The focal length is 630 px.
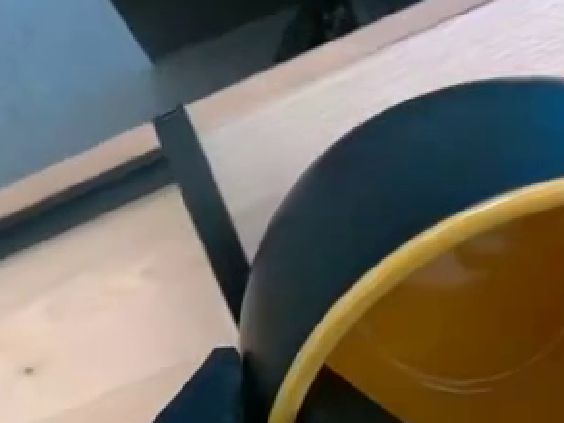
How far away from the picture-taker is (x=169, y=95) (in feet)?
3.839

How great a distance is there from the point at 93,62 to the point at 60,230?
2.959 ft

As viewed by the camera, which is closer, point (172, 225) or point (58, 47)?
point (172, 225)

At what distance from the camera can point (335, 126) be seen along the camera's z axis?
0.734ft

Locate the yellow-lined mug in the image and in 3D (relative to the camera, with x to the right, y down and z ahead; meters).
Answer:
(499,311), at (0.055, 0.026, 0.168)

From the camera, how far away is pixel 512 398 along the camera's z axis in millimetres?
165

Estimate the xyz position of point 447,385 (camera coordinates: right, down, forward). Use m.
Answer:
(0.044, 0.047, 0.173)

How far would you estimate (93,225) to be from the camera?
14.11 inches

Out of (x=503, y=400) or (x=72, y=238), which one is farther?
(x=72, y=238)

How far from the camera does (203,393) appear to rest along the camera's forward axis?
8.2cm

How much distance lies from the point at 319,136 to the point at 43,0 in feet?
3.693

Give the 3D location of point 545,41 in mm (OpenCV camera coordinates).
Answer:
(88, -57, 230)

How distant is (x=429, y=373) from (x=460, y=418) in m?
0.014

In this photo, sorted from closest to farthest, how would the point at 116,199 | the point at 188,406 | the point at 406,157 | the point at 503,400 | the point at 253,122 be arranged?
1. the point at 188,406
2. the point at 406,157
3. the point at 503,400
4. the point at 253,122
5. the point at 116,199

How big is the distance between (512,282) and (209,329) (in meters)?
0.225

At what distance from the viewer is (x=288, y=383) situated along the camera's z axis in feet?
0.274

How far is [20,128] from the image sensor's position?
115.9cm

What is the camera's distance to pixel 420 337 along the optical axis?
6.75 inches
